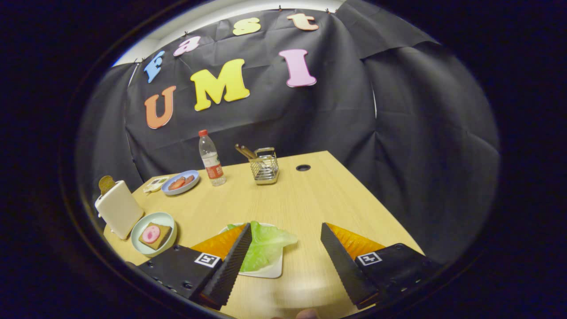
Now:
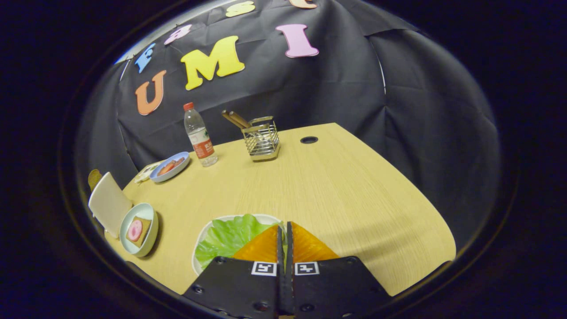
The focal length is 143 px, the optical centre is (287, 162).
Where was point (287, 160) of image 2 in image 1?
[284, 185]
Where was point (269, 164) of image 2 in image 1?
[270, 187]
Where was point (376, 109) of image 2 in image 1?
[367, 135]
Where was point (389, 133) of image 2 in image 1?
[378, 157]
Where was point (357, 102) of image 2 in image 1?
[349, 129]
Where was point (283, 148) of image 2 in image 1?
[281, 174]
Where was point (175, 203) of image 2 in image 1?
[190, 215]
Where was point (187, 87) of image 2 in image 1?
[196, 108]
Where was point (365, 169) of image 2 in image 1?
[344, 194]
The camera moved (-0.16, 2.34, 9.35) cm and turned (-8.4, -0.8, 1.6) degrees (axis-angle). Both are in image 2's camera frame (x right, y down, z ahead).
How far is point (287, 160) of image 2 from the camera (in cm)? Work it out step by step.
Match in image 1: (284, 185)
Lens distortion: small
With the camera's turn undone = (284, 185) rotated by (8.4, 0.8, -1.6) degrees = (286, 164)
Shift in y = 164 - 160 = 4 px, too small to triangulate
Depth ≈ 35.9 cm
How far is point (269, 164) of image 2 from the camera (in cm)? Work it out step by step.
Match in image 1: (270, 187)
Lens distortion: small
With the camera's turn undone = (270, 187) rotated by (8.4, 0.8, -1.6) degrees = (273, 166)
Shift in x = 273 - 269 = 4 px, too small to triangulate
Depth ≈ 35.8 cm
